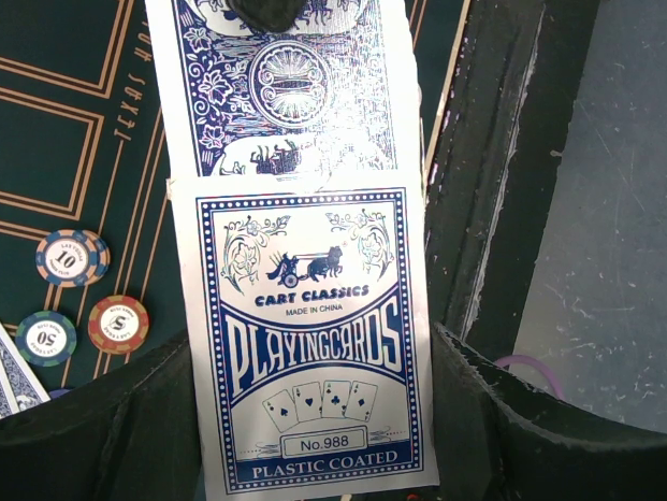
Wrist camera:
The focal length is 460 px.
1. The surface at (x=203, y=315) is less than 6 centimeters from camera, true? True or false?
false
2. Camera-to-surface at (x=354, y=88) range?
~11.9 centimeters
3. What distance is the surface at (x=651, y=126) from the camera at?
~41.2 centimeters
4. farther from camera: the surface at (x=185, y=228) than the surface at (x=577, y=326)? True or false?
false
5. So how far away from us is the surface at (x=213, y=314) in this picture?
~11.4 centimeters
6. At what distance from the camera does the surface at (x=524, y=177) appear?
~39.4 centimeters
